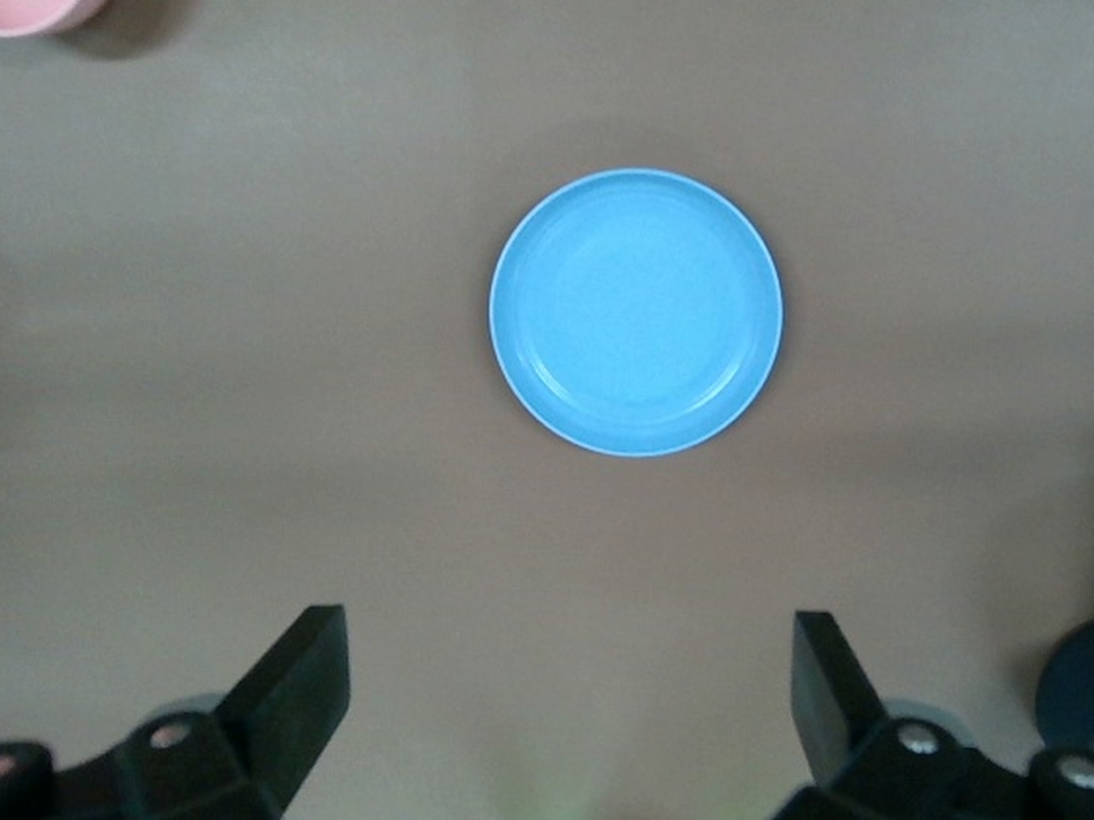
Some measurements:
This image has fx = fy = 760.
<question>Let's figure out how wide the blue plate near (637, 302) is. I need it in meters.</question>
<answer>approximately 0.198 m</answer>
